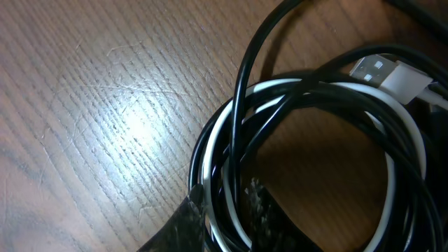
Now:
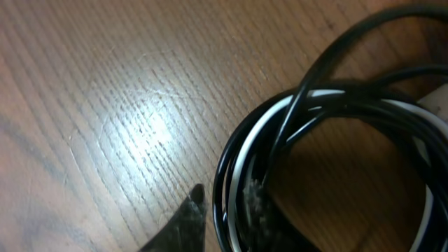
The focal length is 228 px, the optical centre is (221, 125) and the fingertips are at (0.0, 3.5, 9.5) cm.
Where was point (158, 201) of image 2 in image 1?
[137, 196]
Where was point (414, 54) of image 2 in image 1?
[375, 32]
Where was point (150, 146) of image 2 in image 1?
[125, 142]
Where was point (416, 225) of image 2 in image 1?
[382, 200]
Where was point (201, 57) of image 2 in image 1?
[171, 49]
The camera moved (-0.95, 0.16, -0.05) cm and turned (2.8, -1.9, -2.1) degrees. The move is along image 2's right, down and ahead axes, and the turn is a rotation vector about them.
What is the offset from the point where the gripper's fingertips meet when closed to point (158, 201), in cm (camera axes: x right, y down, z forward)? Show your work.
Same point in image 1: (137, 196)
Lens distortion: small
Without the rotation = (137, 196) rotated by (-2.8, 1.9, 2.1) degrees = (141, 204)
Parallax in x = 141 − 158 = -17 px
Pixels from centre = 141 − 221 = -80 px
Depth = (focal length × move right − pixels from centre × move ahead) / parallax = (228 × (-0.95) − (-80) × (-0.05)) / (-17) = (-216.6 − 4) / (-17) = -220.6 / (-17) = 13.0 cm
Right of the camera = (x − centre x) × depth / focal length = (158 − 221) × 13.0 / 228 = -3.6 cm
Down from the camera = (y − centre y) × depth / focal length = (201 − 125) × 13.0 / 228 = 4.3 cm
Offset = (right, down, depth) − fingertips = (-3.6, 4.3, 13.0) − (0.0, 3.5, 9.5) = (-3.6, 0.8, 3.5) cm
Between the fingers? no
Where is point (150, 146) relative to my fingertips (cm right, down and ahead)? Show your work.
Same point in image 1: (125, 142)
Lens distortion: small
Without the rotation = (125, 142) rotated by (-2.8, 1.9, 2.1) degrees = (133, 150)
Parallax in x = 133 − 150 = -17 px
Pixels from centre = 133 − 221 = -88 px
Depth = (focal length × move right − pixels from centre × move ahead) / parallax = (228 × (-0.95) − (-88) × (-0.05)) / (-17) = (-216.6 − 4.4) / (-17) = -221 / (-17) = 13.0 cm
Right of the camera = (x − centre x) × depth / focal length = (150 − 221) × 13.0 / 228 = -4.0 cm
Down from the camera = (y − centre y) × depth / focal length = (146 − 125) × 13.0 / 228 = 1.2 cm
Offset = (right, down, depth) − fingertips = (-4.0, 1.2, 13.0) − (0.0, 3.5, 9.5) = (-4.0, -2.3, 3.5) cm
Between the fingers? no
